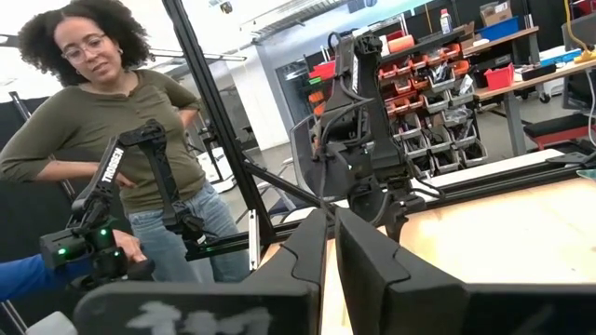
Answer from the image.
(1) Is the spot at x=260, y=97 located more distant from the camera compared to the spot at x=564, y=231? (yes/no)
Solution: Yes.
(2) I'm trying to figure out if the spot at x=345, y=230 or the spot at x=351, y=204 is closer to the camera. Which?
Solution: The spot at x=345, y=230.
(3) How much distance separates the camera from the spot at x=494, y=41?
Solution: 127.3 inches.
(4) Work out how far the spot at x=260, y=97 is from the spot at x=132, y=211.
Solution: 165.2 inches.
